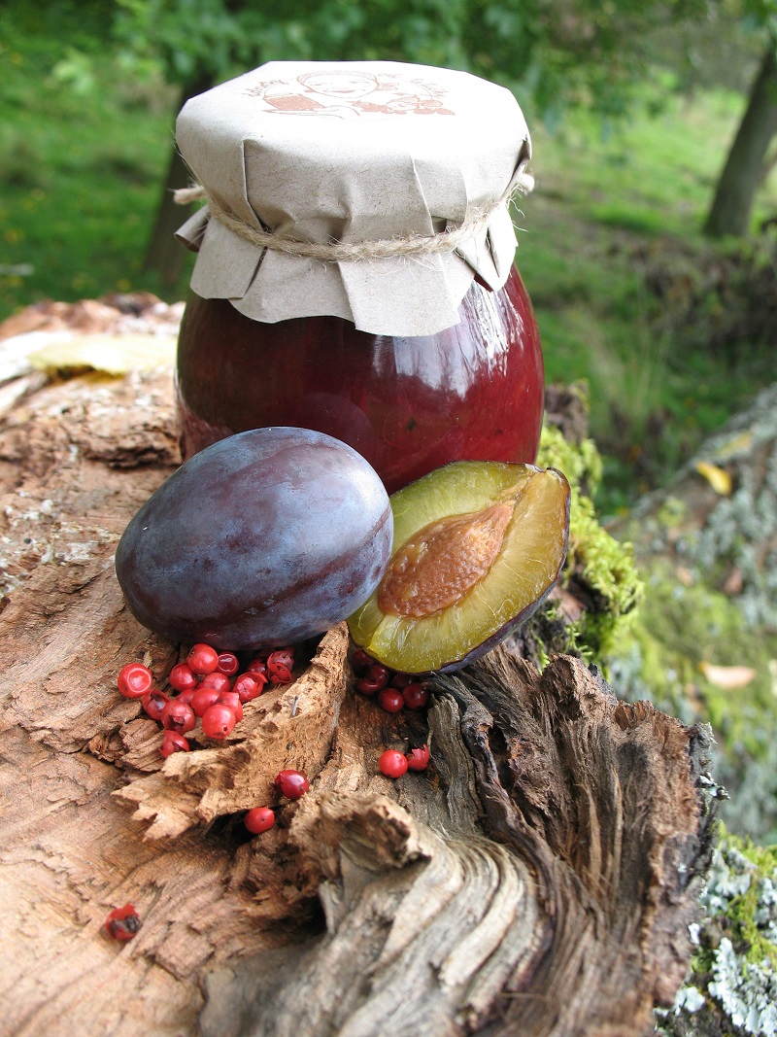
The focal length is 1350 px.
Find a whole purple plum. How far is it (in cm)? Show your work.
Pixel: (257, 540)
Edge pixels: (122, 590), (386, 495)
Size in pixels = √((386 − 122)² + (590 − 495)²) = 281 px
Actual size ≈ 5.3 cm
Depth = focal length × actual size ÷ size in pixels = 1350 × 5.3 ÷ 281 = 25.5 cm
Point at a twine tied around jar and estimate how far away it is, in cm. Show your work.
Pixel: (356, 249)
Edge pixels: (176, 202), (530, 190)
Size in pixels = √((530 − 176)² + (202 − 190)²) = 354 px
Actual size ≈ 6.9 cm
Depth = focal length × actual size ÷ size in pixels = 1350 × 6.9 ÷ 354 = 26.3 cm
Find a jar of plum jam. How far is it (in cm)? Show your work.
Pixel: (359, 264)
Edge pixels: (304, 62), (419, 476)
Size in pixels = √((419 − 304)² + (476 − 62)²) = 430 px
Actual size ≈ 8.6 cm
Depth = focal length × actual size ÷ size in pixels = 1350 × 8.6 ÷ 430 = 27.0 cm
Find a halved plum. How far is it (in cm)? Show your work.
Pixel: (464, 564)
Edge pixels: (382, 662), (547, 468)
Size in pixels = √((547 − 382)² + (662 − 468)²) = 255 px
Actual size ≈ 5.1 cm
Depth = focal length × actual size ÷ size in pixels = 1350 × 5.1 ÷ 255 = 27.0 cm
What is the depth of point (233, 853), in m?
0.246
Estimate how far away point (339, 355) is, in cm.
27.1
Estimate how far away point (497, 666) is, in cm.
27.7
